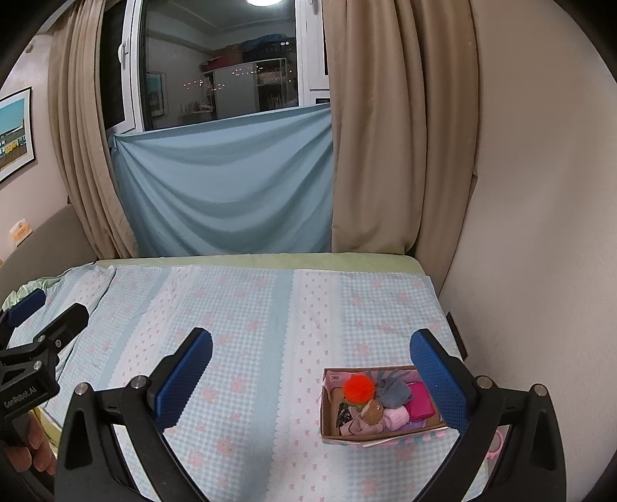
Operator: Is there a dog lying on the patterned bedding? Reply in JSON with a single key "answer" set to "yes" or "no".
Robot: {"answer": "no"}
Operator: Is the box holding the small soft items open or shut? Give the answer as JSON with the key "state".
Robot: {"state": "open"}
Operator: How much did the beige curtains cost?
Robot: The photo can't show what the curtains cost.
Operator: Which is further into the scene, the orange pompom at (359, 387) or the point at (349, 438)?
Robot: the orange pompom
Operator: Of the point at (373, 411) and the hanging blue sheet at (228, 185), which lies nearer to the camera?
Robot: the point at (373, 411)
